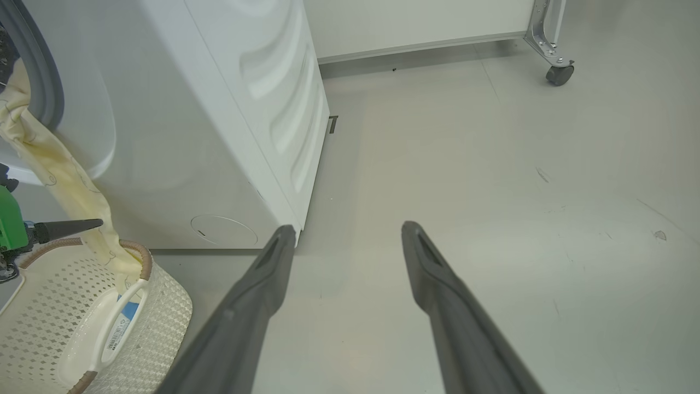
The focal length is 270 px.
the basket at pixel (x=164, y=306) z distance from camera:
39.3 cm
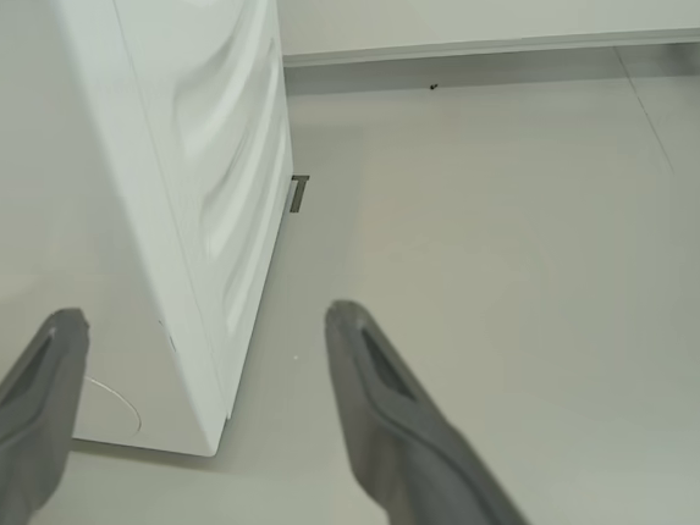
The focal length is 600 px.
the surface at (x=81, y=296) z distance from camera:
36.3 cm
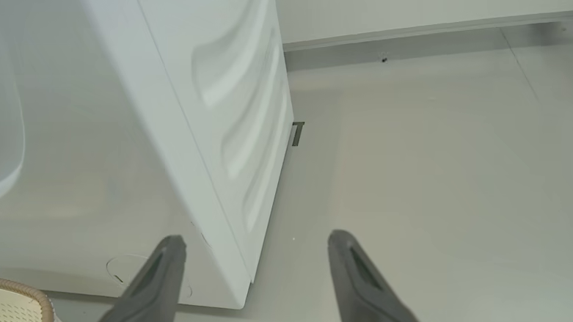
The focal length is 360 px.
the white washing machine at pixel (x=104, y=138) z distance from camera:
26.6 cm
